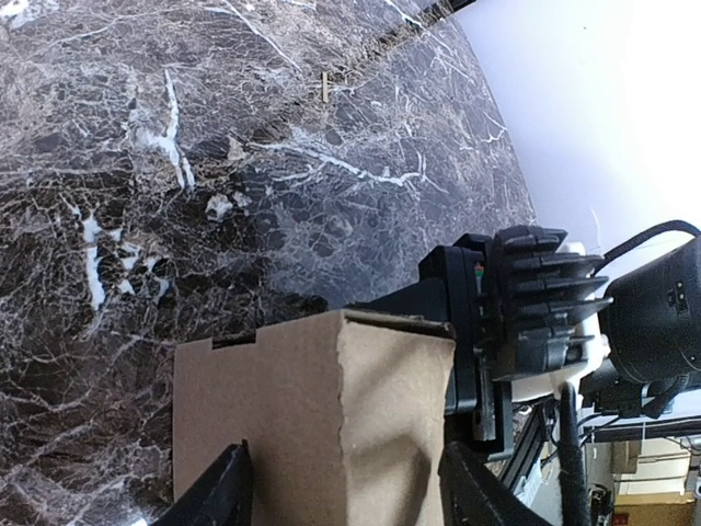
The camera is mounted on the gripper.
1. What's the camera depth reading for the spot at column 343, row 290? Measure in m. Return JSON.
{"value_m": 0.234}
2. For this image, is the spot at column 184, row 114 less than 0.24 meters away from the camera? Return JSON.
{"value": true}
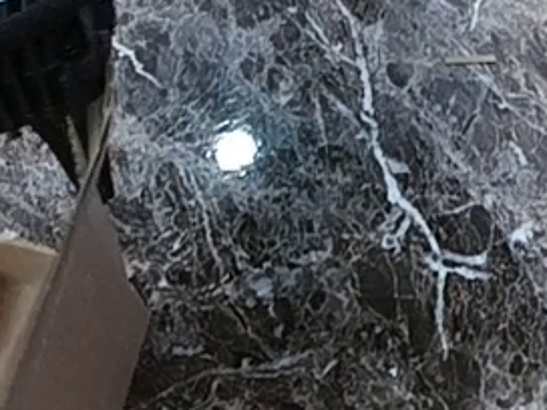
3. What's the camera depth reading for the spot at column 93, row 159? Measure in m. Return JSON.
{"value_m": 0.236}
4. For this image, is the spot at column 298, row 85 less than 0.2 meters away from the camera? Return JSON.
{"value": false}
